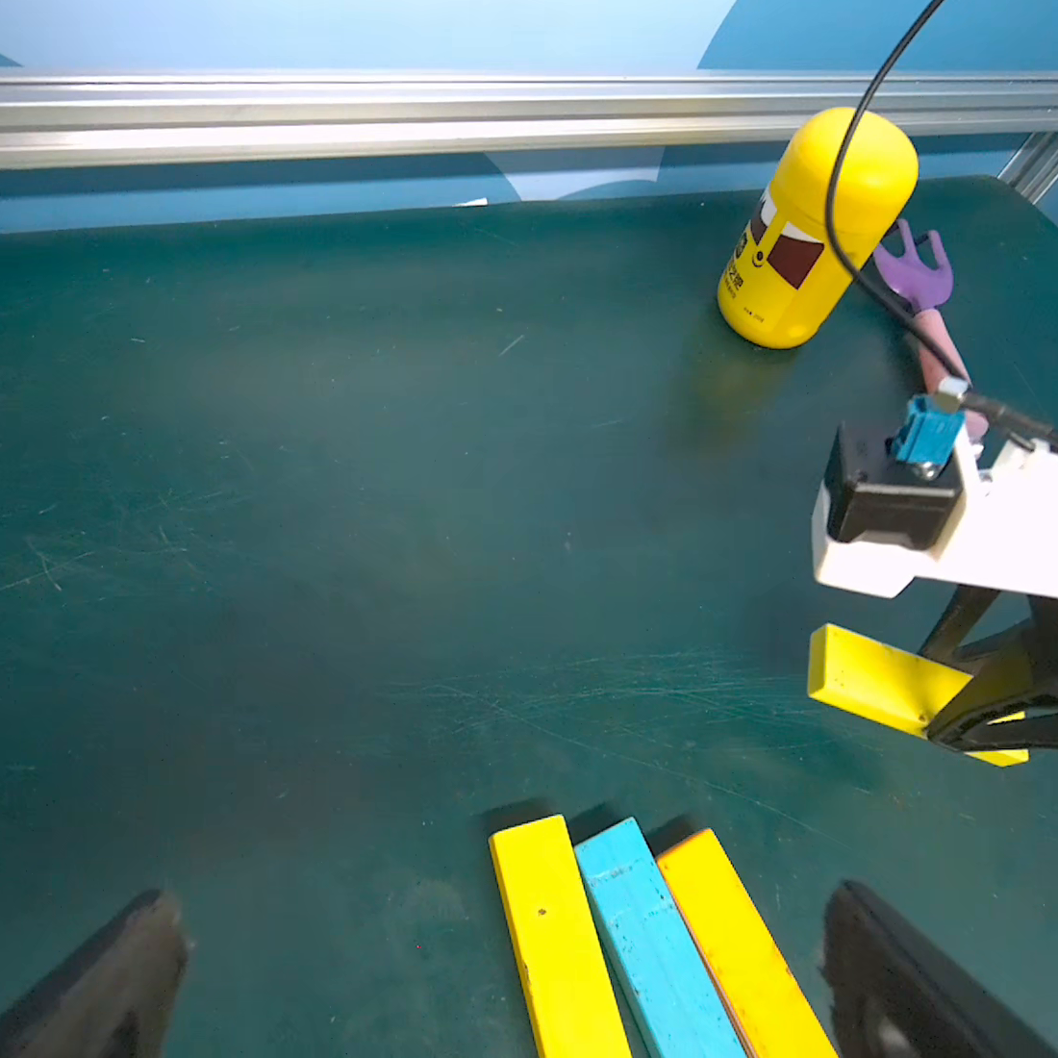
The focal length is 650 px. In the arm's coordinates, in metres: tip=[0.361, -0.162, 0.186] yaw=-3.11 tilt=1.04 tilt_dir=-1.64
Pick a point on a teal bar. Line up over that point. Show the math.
Teal bar: pixel (664, 979)
Going straight down, the gripper lands at: (428, 922)
Error right in the picture ~ 0.085 m
Error up in the picture ~ -0.018 m
Picture right, in the arm's axes = (cos(yaw), sin(yaw)) = (cos(-3.11), sin(-3.11)) = (-1.000, -0.032)
Picture up, in the arm's axes = (-sin(yaw), cos(yaw)) = (0.032, -1.000)
Move = error right * picture right + error up * picture up = 0.085 * (-1.000, -0.032) + (-0.018) * (0.032, -1.000) = (-0.086, 0.015) m
New position = tip + move = (0.361, -0.162) + (-0.086, 0.015) = (0.275, -0.147) m
Distance to move = sqrt((-0.086)**2 + 0.015**2) = 0.087 m
Lined up before the move (within 0.02 m)? 0.087 >= 0.02, so no
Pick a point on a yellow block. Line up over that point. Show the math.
Yellow block: pixel (567, 988)
Going straight down, the gripper lands at: (428, 922)
Error right in the picture ~ 0.049 m
Error up in the picture ~ -0.020 m
Picture right, in the arm's axes = (cos(yaw), sin(yaw)) = (cos(-3.11), sin(-3.11)) = (-1.000, -0.032)
Picture up, in the arm's axes = (-sin(yaw), cos(yaw)) = (0.032, -1.000)
Move = error right * picture right + error up * picture up = 0.049 * (-1.000, -0.032) + (-0.020) * (0.032, -1.000) = (-0.050, 0.018) m
New position = tip + move = (0.361, -0.162) + (-0.050, 0.018) = (0.311, -0.144) m
Distance to move = sqrt((-0.050)**2 + 0.018**2) = 0.053 m
Lined up before the move (within 0.02 m)? 0.053 >= 0.02, so no
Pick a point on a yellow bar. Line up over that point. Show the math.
Yellow bar: pixel (869, 679)
Going straight down, the gripper lands at: (428, 922)
Error right in the picture ~ 0.166 m
Error up in the picture ~ 0.075 m
Picture right, in the arm's axes = (cos(yaw), sin(yaw)) = (cos(-3.11), sin(-3.11)) = (-1.000, -0.032)
Picture up, in the arm's axes = (-sin(yaw), cos(yaw)) = (0.032, -1.000)
Move = error right * picture right + error up * picture up = 0.166 * (-1.000, -0.032) + 0.075 * (0.032, -1.000) = (-0.164, -0.080) m
New position = tip + move = (0.361, -0.162) + (-0.164, -0.080) = (0.197, -0.242) m
Distance to move = sqrt((-0.164)**2 + (-0.080)**2) = 0.182 m
Lined up before the move (within 0.02 m)? 0.182 >= 0.02, so no
